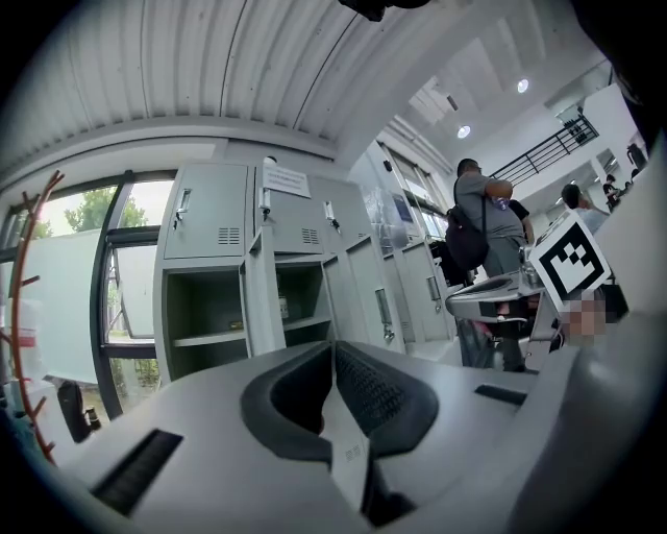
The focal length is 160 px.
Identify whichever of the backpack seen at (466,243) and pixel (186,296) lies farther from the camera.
backpack seen at (466,243)
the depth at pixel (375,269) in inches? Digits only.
16.7
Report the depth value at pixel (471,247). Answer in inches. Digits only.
33.8
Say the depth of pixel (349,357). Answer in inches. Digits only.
3.5
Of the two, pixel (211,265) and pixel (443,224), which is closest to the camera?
pixel (211,265)
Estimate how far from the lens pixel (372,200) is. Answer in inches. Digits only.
41.5
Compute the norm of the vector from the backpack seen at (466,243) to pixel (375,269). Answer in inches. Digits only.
36.5
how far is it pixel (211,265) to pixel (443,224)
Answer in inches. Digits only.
200.6
